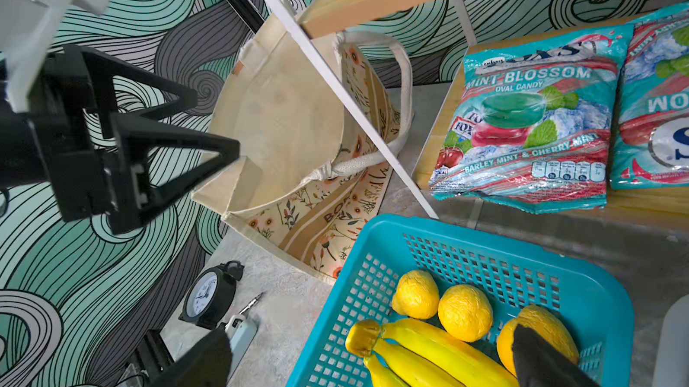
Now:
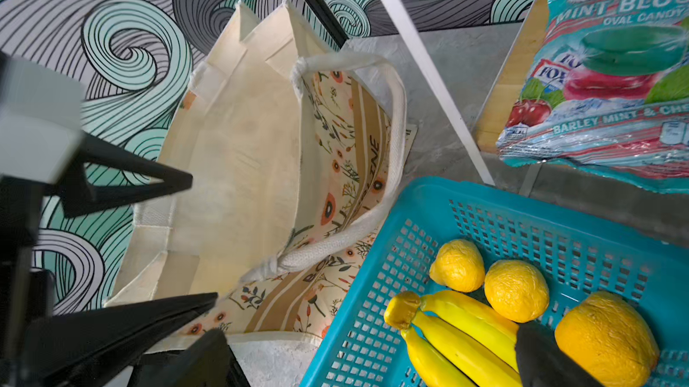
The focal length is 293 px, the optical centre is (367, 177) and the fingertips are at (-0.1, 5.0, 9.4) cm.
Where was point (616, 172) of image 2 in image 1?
[508, 200]
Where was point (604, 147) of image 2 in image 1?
[499, 181]
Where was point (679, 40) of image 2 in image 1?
[541, 103]
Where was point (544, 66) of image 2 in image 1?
[458, 121]
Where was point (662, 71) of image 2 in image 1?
[532, 125]
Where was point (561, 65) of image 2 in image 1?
[469, 120]
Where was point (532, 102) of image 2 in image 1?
[450, 149]
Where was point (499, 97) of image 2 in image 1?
[431, 145]
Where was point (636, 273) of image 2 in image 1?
[549, 284]
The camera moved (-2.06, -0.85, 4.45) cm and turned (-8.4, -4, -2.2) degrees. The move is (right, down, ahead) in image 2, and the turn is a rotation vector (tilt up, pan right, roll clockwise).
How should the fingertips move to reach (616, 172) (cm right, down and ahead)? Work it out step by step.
Same point in image 1: (508, 200)
Lens distortion: small
Corrected for the turn = (508, 200) rotated by (8.4, 4, 2.2) degrees = (534, 163)
Parallax in x = 534 − 616 = -82 px
Pixels from centre = 534 − 367 = 167 px
Depth = (focal length × move right − pixels from centre × move ahead) / parallax = (293 × (-2.06) − 167 × 4.45) / (-82) = (-603.58 − 743.15) / (-82) = -1346.73 / (-82) = 16.4 cm
Right of the camera = (x − centre x) × depth / focal length = (616 − 367) × 16.4 / 293 = 13.9 cm
Down from the camera = (y − centre y) × depth / focal length = (172 − 177) × 16.4 / 293 = -0.3 cm
Offset = (right, down, depth) − fingertips = (13.9, -0.3, 16.4) − (-0.1, 5.0, 9.4) = (14.0, -5.3, 7.0) cm
Between the fingers? no
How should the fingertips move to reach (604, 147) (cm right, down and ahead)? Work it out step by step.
Same point in image 1: (499, 181)
Lens distortion: small
Corrected for the turn = (499, 181) rotated by (8.4, 4, 2.2) degrees = (526, 143)
Parallax in x = 526 − 604 = -78 px
Pixels from centre = 526 − 367 = 159 px
Depth = (focal length × move right − pixels from centre × move ahead) / parallax = (293 × (-2.06) − 159 × 4.45) / (-78) = (-603.58 − 707.55) / (-78) = -1311.13 / (-78) = 16.8 cm
Right of the camera = (x − centre x) × depth / focal length = (604 − 367) × 16.8 / 293 = 13.6 cm
Down from the camera = (y − centre y) × depth / focal length = (147 − 177) × 16.8 / 293 = -1.7 cm
Offset = (right, down, depth) − fingertips = (13.6, -1.7, 16.8) − (-0.1, 5.0, 9.4) = (13.7, -6.7, 7.4) cm
Between the fingers? no
